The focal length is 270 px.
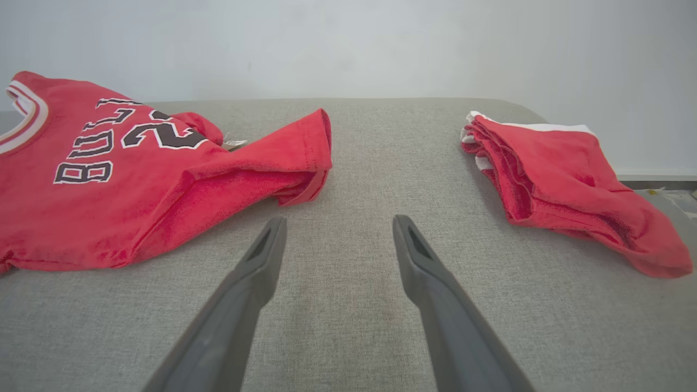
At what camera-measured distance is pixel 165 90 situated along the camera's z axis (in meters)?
0.54

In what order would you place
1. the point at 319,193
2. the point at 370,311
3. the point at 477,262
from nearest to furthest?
1. the point at 370,311
2. the point at 477,262
3. the point at 319,193

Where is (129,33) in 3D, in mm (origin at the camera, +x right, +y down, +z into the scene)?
(-398, -330, 462)

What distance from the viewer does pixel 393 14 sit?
0.46m

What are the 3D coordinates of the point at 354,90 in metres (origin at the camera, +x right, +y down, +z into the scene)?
(0.011, -0.258, 0.549)

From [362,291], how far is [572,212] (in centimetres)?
16.7

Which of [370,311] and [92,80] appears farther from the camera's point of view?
[92,80]

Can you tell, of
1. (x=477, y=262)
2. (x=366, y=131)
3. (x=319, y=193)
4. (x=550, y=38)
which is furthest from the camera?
(x=550, y=38)

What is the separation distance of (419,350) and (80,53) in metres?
0.75

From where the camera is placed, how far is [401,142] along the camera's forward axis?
305 mm

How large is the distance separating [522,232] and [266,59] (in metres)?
0.52

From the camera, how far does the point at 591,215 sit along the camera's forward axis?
0.20 metres

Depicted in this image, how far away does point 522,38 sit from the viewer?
0.49 m

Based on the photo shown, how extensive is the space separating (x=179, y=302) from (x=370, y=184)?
177mm

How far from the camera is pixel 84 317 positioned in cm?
16.8

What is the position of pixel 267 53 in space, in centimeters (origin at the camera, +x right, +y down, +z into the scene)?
(-15.5, -30.6, 49.8)

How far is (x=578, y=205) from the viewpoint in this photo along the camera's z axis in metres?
0.19

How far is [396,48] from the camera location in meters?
0.50

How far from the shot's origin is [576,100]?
22.24 inches

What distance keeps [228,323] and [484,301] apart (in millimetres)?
175

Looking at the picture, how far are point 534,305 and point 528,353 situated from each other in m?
0.04

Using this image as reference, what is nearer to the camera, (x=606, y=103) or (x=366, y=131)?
(x=366, y=131)

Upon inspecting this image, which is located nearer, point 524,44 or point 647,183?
point 524,44
